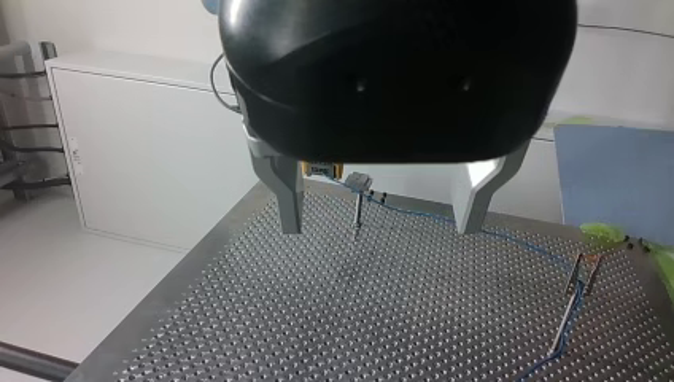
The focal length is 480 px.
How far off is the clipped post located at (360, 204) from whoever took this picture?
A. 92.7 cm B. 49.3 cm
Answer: A. 92.7 cm
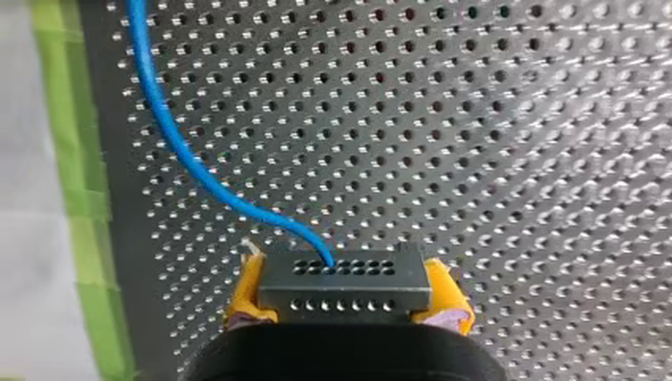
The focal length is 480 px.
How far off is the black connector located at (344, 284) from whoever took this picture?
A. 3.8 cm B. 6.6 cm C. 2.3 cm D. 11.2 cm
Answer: D. 11.2 cm
